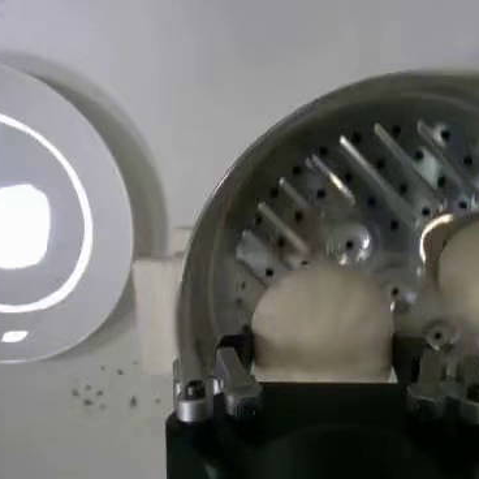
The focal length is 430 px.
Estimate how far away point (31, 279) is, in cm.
47.3
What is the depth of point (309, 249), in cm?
32.1
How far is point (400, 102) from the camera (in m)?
0.29
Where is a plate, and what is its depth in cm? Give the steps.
Position in the image: (0, 298)
Opposite edges: (6, 67), (6, 362)
Apparent size = 362 − 67 = 295 px
Physical size ≈ 31.6 cm
Depth = focal length × physical size / apparent size = 430 × 31.6 / 295 = 46.1 cm
